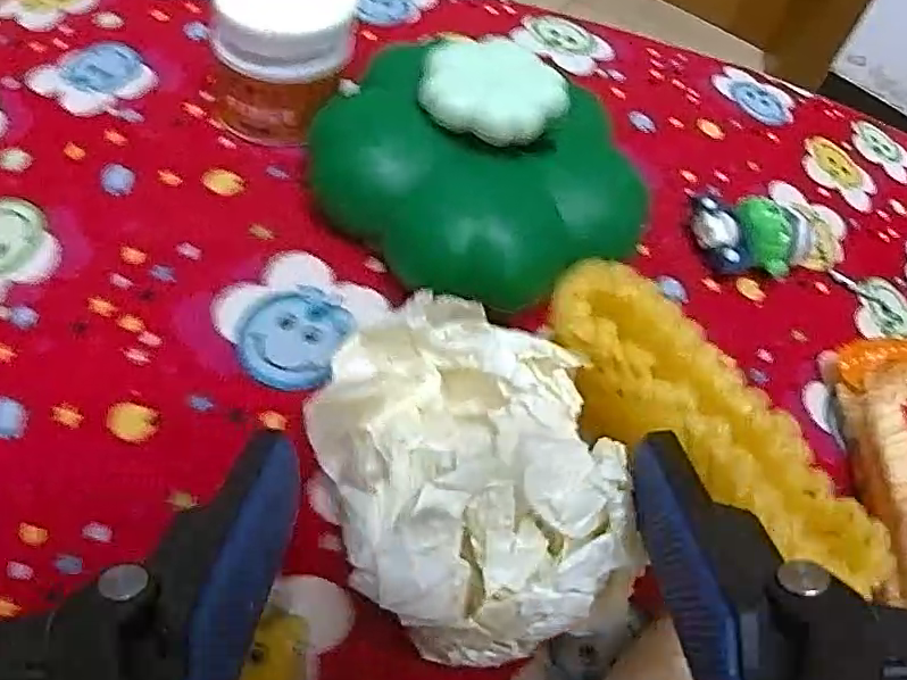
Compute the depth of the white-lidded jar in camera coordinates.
~17.1 cm
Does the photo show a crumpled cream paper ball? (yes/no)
Yes
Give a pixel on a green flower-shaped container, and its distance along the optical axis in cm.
(483, 184), 17.0 cm
